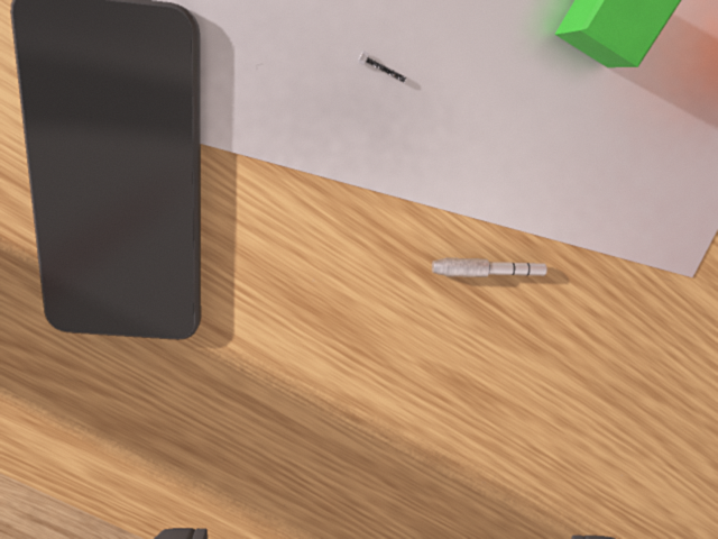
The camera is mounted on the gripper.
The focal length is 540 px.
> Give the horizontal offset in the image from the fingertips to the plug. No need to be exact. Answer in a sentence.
The arm's lateral step to align the jaws with the plug is 57 mm right.
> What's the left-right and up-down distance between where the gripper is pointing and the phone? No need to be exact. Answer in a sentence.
The end effector points straight at the phone after shifting 113 mm left and 45 mm up.
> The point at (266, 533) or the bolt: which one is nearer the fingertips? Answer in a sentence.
Among the point at (266, 533) and the bolt, the end effector's fingertips are closer to the bolt.
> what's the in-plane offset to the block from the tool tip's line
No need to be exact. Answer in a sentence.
Aiming the tool tip at the block without moving forward requires 95 mm right and 98 mm up.
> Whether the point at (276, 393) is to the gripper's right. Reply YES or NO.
NO
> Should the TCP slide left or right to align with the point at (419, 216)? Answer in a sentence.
To center on the point at (419, 216), the arm must translate right.
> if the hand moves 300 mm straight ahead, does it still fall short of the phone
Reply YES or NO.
NO
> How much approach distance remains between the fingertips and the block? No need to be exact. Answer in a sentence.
The forward offset of the block from the gripper's fingertips along the approach axis is 147 mm.
